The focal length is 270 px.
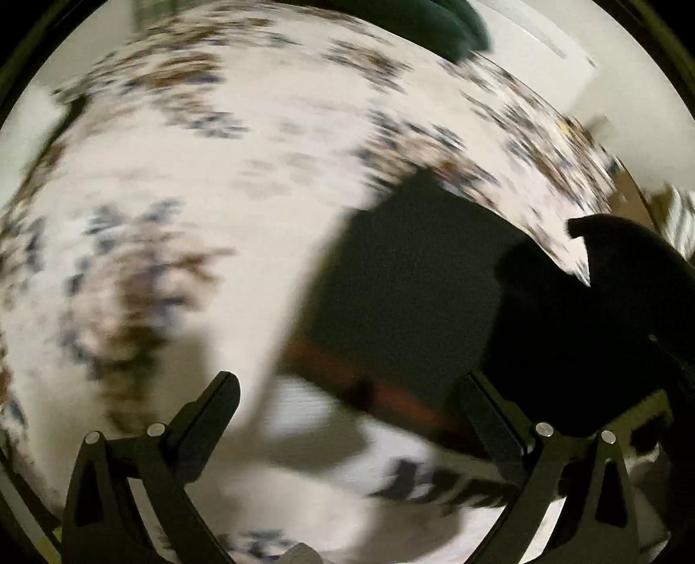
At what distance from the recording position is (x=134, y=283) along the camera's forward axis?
7.17 inches

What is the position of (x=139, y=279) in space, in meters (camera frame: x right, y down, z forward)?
(-0.188, -0.013, 0.184)

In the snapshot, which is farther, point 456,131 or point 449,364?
point 456,131

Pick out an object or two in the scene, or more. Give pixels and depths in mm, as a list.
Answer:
- black garment [413, 294]: 237 mm
- patterned blanket [195, 152]: 235 mm

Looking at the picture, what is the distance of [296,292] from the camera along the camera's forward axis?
0.218 meters

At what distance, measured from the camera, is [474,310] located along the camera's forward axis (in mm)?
247

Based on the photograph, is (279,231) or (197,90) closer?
(279,231)

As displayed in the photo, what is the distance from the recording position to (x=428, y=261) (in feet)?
0.825

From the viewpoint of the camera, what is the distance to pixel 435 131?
0.344 m

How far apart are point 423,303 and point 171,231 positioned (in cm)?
24.8

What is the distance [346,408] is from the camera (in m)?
0.197

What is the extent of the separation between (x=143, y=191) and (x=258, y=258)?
0.164m

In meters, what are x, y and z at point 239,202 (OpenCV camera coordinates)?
(-0.106, -0.088, 0.230)

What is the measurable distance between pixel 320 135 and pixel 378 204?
12.3 cm

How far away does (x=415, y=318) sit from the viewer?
0.231 m

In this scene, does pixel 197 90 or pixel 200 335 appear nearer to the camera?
pixel 200 335

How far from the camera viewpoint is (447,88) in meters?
0.434

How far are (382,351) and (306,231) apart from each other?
4.99 inches
